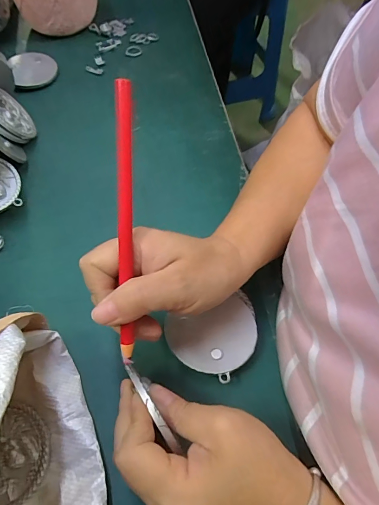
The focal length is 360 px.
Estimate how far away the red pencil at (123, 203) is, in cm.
21.6
